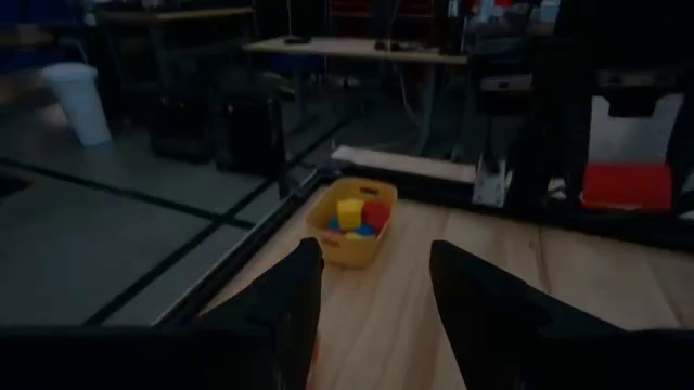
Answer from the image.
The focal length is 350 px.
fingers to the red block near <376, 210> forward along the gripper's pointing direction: 406 mm
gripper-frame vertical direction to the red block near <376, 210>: down
